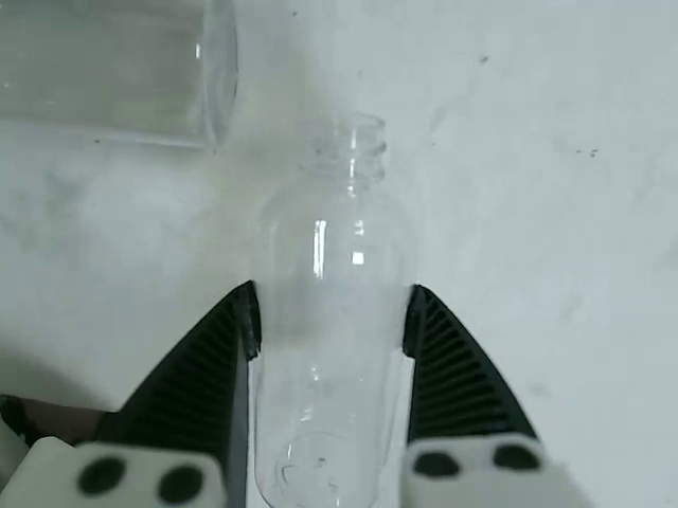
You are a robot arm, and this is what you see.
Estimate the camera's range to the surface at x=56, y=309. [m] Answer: That's 0.186 metres.
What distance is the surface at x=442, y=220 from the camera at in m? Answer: Around 0.167 metres.
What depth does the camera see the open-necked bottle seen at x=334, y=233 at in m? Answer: That's 0.153 metres.
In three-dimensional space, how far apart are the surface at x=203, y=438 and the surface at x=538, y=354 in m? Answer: Close to 0.146 metres.
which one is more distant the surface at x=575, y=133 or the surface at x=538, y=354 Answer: Farther: the surface at x=538, y=354
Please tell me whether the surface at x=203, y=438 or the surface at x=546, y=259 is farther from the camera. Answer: The surface at x=546, y=259, it's more distant.
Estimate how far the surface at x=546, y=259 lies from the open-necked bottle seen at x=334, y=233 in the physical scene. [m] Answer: It comes to 0.079 metres.
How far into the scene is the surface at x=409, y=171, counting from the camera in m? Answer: 0.160 metres from the camera.
